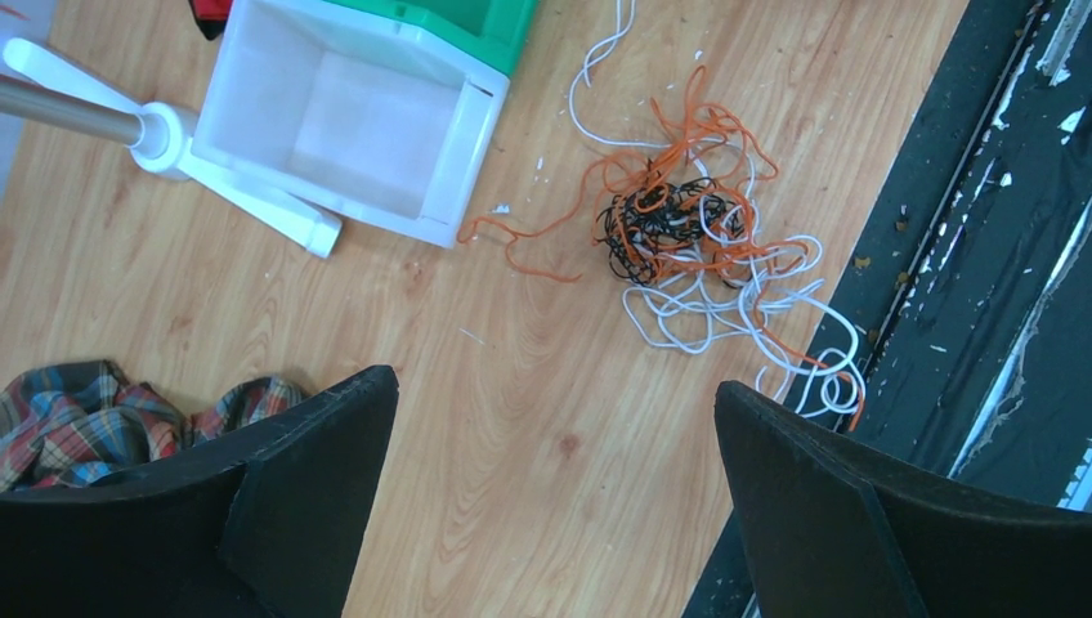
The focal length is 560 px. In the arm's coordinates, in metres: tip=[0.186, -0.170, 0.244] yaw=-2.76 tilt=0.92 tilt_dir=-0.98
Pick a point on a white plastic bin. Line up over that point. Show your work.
White plastic bin: at (350, 112)
Going straight down, the gripper lands at: (650, 349)
Offset right in the picture ≈ -0.229 m
Offset up in the picture ≈ 0.176 m
Picture right, in the arm's axes = (cos(yaw), sin(yaw)) = (cos(-2.76), sin(-2.76)) = (-0.928, -0.372)
Picture up, in the arm's axes = (-sin(yaw), cos(yaw)) = (0.372, -0.928)
Move = offset right · picture right + offset up · picture up = -0.229 · (-0.928, -0.372) + 0.176 · (0.372, -0.928) = (0.278, -0.078) m
New position = tip + move = (0.186, -0.170) + (0.278, -0.078) = (0.464, -0.248) m
Length of the move = √(0.278² + (-0.078)²) = 0.289 m
Already lined up (within 0.02 m)? 0.289 ≥ 0.02, so no
